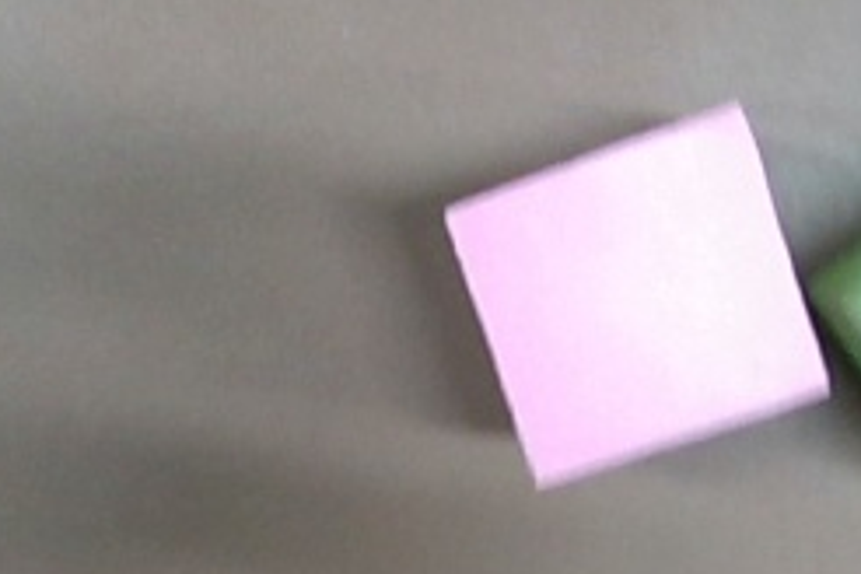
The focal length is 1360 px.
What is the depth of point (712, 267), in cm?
26.7
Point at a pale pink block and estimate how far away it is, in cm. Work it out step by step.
Pixel: (631, 281)
Edges: (492, 346), (784, 248)
Apparent span = √((784 − 492)² + (346 − 248)²) = 308 px
Real span ≈ 6.1 cm
Depth = focal length × real span / apparent span = 1360 × 6.1 / 308 = 26.9 cm
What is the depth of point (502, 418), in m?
0.333
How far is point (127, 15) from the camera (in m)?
0.322
